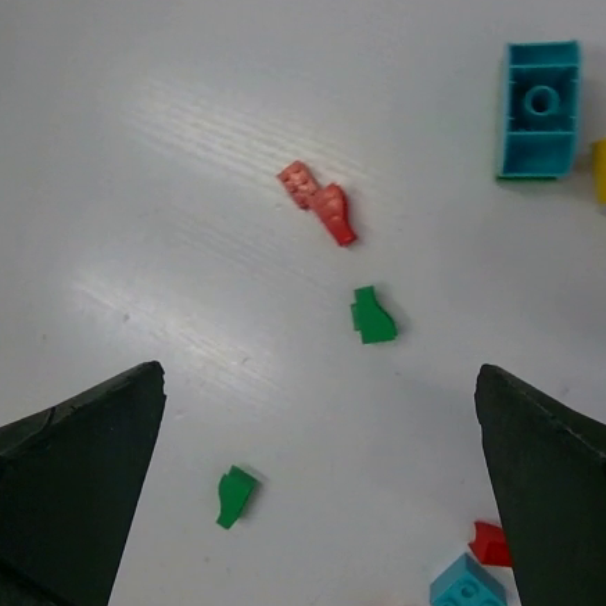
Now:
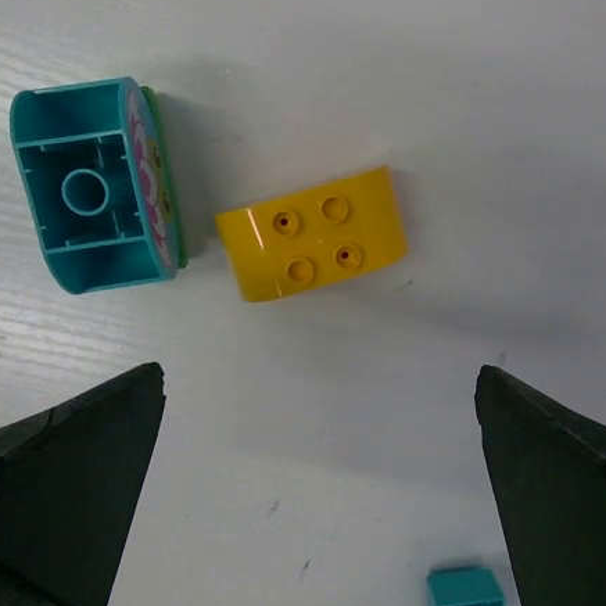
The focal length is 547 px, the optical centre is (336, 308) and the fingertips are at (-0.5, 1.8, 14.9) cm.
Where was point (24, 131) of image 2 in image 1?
[515, 59]
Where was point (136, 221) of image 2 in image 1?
[570, 122]
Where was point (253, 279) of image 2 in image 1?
out of view
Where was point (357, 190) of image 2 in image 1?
out of view
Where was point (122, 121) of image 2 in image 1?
[577, 60]
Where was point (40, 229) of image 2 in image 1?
[508, 119]
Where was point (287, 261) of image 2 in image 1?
out of view
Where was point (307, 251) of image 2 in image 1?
out of view
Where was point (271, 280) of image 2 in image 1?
out of view
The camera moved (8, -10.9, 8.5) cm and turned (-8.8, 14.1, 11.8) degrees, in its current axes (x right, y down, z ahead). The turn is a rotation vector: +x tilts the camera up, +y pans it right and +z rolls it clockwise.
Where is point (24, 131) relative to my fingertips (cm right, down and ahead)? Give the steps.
In image 1: (515, 59)
Lens distortion: small
With the camera's turn undone = (515, 59) rotated by (8.8, -14.1, -11.8) degrees = (319, -58)
Shift in x = 319 - 24 = 295 px
Pixels from centre = 319 - 336 = -17 px
Depth = (focal length · move right - pixels from centre · move ahead) / shift = (547 · 8 - (-17) · 8.5) / 295 = (4376 - (-144.5)) / 295 = 4520.5 / 295 = 15.3 cm
Right of the camera ≈ -8.9 cm
Down from the camera ≈ -5.0 cm
From the fingertips = (right, down, depth) - fingertips = (-8.9, -5.0, 15.3) - (-0.5, 1.8, 14.9) = (-8.4, -6.8, 0.4) cm
If I closed now, would that point be between the fingertips? no
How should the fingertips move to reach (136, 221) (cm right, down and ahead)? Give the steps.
In image 1: (570, 122)
Lens distortion: small
With the camera's turn undone = (570, 122) rotated by (8.8, -14.1, -11.8) degrees = (384, 6)
Shift in x = 384 - 136 = 248 px
Pixels from centre = 384 - 336 = 48 px
Depth = (focal length · move right - pixels from centre · move ahead) / shift = (547 · 8 - 48 · 8.5) / 248 = (4376 - 408) / 248 = 3968 / 248 = 16.0 cm
Right of the camera = (x - centre x) · depth / focal length = (136 - 336) · 16.0 / 547 = -5.9 cm
Down from the camera = (y - centre y) · depth / focal length = (221 - 308) · 16.0 / 547 = -2.5 cm
From the fingertips = (right, down, depth) - fingertips = (-5.9, -2.5, 16.0) - (-0.5, 1.8, 14.9) = (-5.4, -4.3, 1.1) cm
If I closed now, would that point be between the fingertips? no
